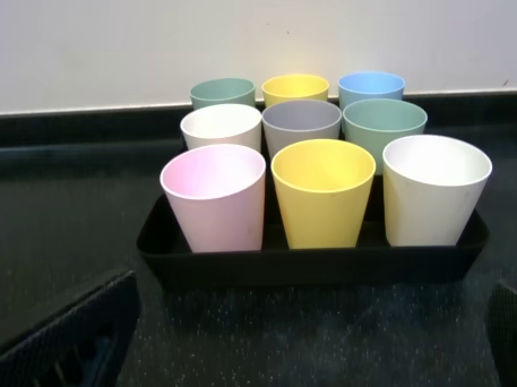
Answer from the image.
Prompt: Someone behind the camera is looking at the white cup at <438, 168>. Which way should they turn their head to see the grey cup at <299, 120>, left or right?
Response: left

Prompt: If you extend the line from the pink cup at <214, 175> through the white cup at <438, 168> beyond the white cup at <438, 168>, does it keep heading right or left horizontally?
Response: right

Prompt: If the image is rotated 180 degrees, which side of the grey cup at <299, 120> does the pink cup at <214, 175> end up on: right or left?
Response: right

Prompt: If I flick the black tray at <377, 263> sideways toward whichever left-or-right border of the image is farthest, does it go right or left?
Response: left

